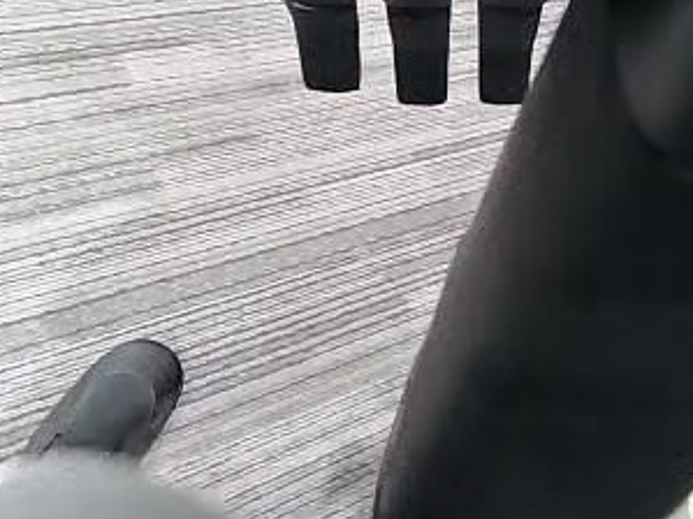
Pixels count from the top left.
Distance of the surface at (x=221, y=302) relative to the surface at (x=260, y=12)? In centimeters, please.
28.9
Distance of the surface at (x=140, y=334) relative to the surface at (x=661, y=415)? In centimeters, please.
57.5
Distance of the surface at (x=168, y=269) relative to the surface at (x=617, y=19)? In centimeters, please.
60.2
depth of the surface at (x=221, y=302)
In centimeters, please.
63.4
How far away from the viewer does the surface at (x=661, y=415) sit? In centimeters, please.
7.7
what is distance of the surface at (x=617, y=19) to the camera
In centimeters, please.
5.6
